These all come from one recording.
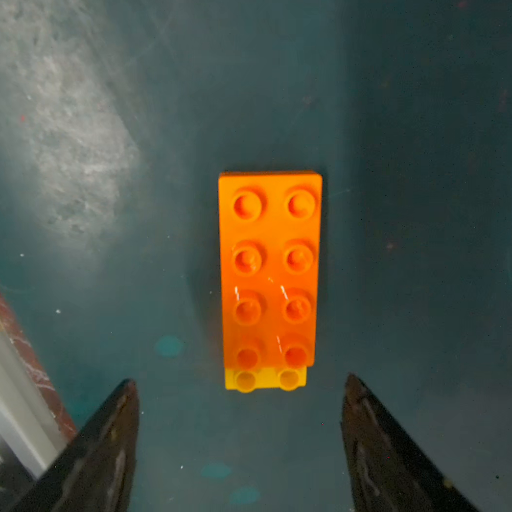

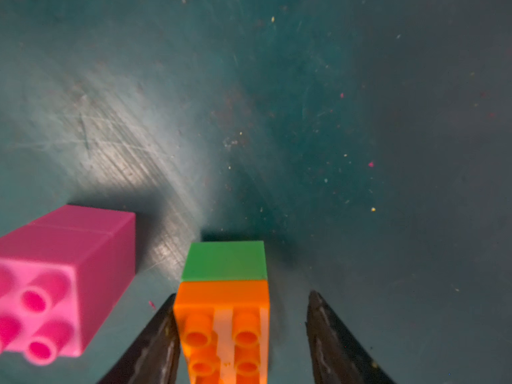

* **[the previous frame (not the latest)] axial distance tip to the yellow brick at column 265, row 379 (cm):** 2.0
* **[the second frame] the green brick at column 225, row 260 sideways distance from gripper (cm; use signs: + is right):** -0.4
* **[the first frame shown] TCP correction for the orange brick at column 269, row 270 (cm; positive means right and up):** (1.3, 2.3)
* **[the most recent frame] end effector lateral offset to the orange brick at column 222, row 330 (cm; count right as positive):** -0.5
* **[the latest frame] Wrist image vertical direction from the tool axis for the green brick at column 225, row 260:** up
